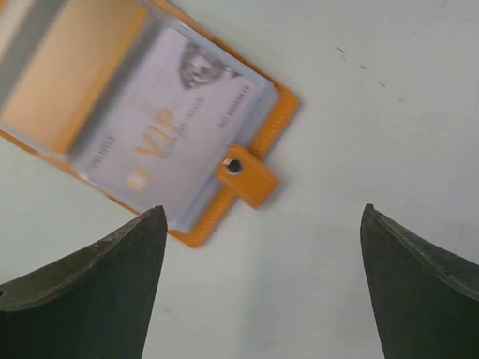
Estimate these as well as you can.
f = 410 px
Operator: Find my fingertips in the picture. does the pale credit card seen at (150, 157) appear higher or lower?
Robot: higher
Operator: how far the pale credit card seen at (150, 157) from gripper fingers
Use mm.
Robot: 85 mm
